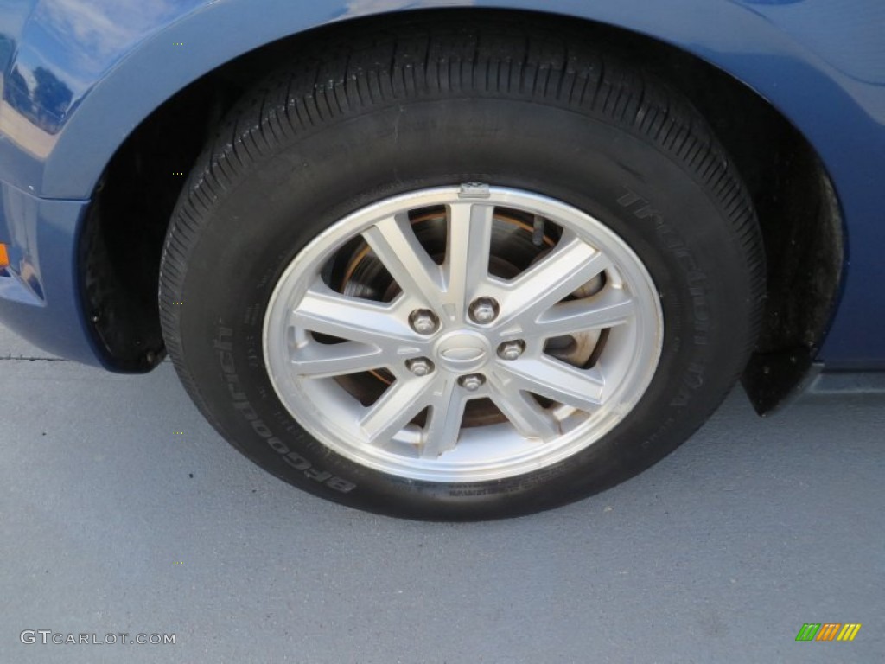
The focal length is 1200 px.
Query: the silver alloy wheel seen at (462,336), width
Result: 0.46 m.
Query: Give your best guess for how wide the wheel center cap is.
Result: 0.06 m.
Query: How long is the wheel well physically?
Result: 0.86 m.
